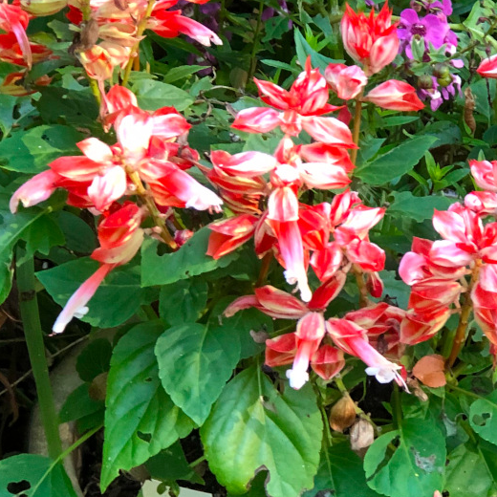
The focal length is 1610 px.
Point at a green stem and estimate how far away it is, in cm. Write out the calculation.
Pixel: (38, 354)
Endpoints: (20, 256), (56, 459)
Span in the image = √((56 − 20)² + (459 − 256)²) = 206 px
Actual span ≈ 10.0 cm
Distance = focal length × actual span ÷ span in the image = 1610 × 10.0 ÷ 206 = 78.2 cm
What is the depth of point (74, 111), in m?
0.711
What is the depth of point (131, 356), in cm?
70.6
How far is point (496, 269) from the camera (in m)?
0.660
